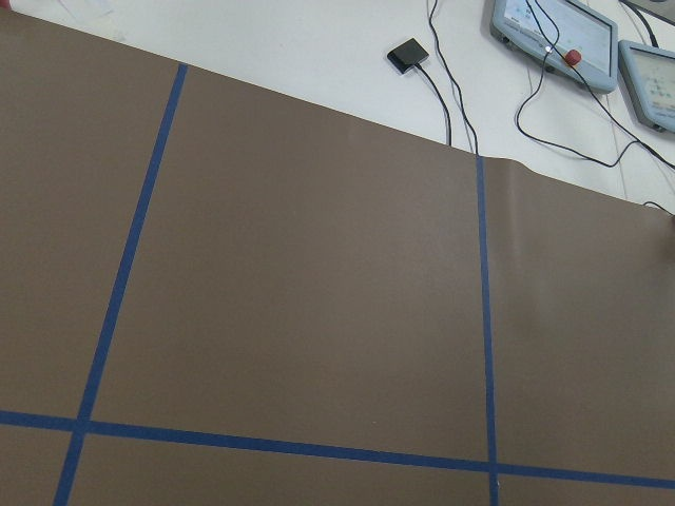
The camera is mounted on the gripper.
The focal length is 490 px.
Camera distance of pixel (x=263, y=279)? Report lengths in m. Looks like 0.506 metres.
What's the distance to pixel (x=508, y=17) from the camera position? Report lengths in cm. I'd estimate 93.5 centimetres.
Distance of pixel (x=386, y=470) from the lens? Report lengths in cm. About 48.2 centimetres from the camera.
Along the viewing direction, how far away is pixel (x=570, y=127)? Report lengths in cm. 93.3 centimetres or so.
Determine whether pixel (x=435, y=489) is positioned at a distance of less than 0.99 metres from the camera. Yep.
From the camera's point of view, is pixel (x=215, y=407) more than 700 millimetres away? Nope.
